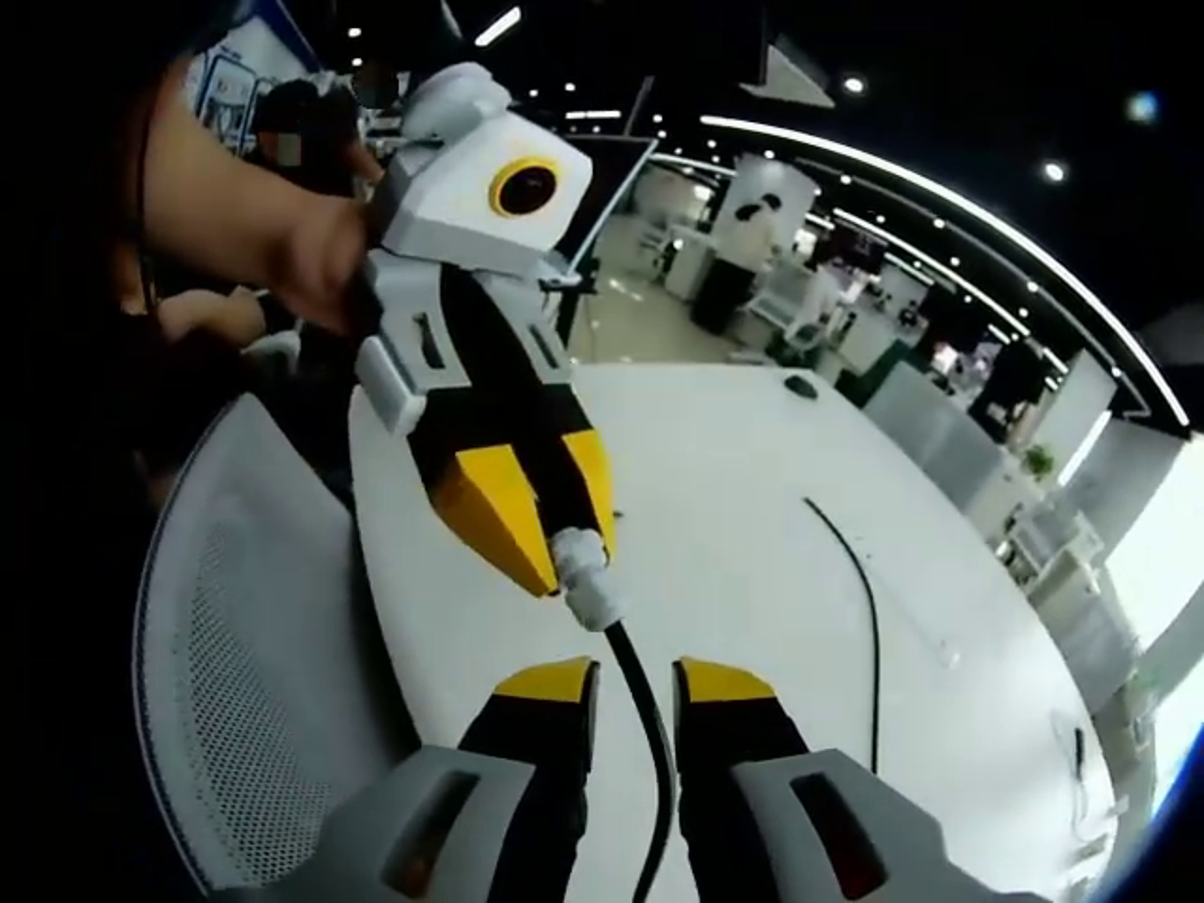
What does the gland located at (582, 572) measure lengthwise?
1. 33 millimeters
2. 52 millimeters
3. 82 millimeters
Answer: 1
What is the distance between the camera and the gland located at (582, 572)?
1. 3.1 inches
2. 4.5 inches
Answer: 2
